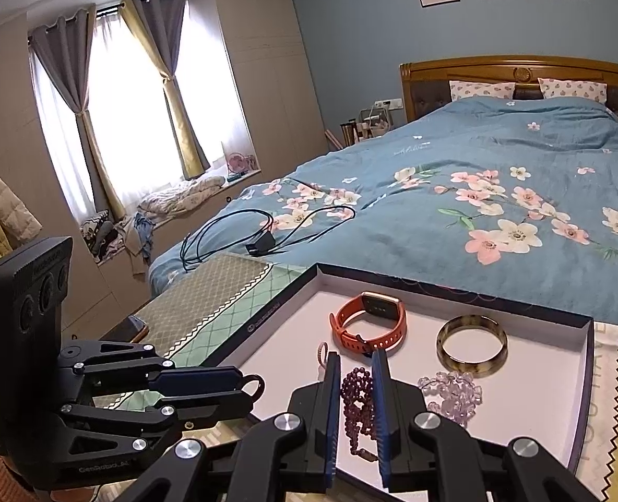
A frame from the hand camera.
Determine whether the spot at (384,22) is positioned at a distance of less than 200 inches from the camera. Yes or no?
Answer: Yes
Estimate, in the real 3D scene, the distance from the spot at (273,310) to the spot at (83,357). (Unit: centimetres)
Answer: 20.4 centimetres
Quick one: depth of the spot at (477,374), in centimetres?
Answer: 21.1 centimetres
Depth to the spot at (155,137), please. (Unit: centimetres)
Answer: 225.6 centimetres
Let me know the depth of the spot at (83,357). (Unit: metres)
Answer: 0.169 metres
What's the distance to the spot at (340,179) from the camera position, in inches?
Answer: 44.3 inches
